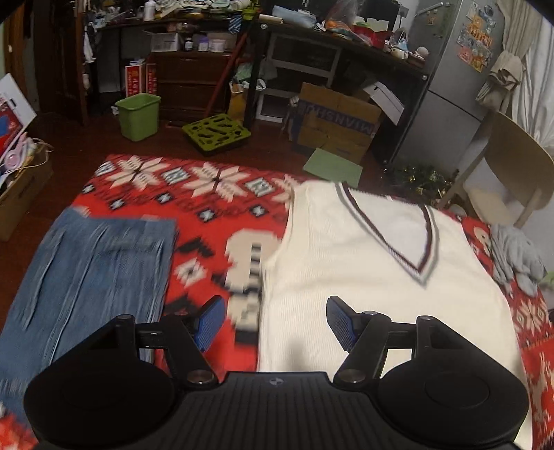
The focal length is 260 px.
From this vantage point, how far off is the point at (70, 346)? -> Close to 0.151 m.
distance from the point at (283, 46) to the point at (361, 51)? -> The distance is about 0.537 m.
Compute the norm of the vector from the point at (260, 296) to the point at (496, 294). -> Just about 0.407 m.
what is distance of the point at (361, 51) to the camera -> Roughly 1.048 m from the viewpoint.
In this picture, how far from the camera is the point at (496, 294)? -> About 0.323 m.
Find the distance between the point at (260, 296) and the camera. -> About 0.262 m from the camera.
